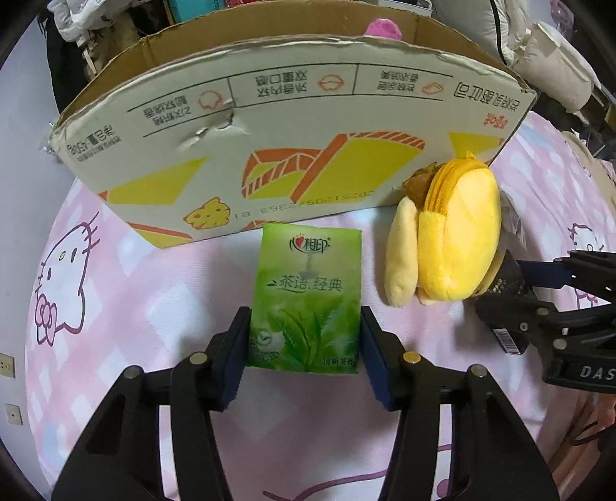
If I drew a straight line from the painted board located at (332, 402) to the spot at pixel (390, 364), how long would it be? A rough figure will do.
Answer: I don't see the painted board anywhere in the frame.
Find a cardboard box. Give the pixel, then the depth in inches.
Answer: (269, 127), 3 inches
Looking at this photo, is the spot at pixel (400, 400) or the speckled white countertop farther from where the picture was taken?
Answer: There isn't a speckled white countertop in this view.
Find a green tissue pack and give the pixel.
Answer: (305, 296)
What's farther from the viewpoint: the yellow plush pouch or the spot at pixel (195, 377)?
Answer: The yellow plush pouch
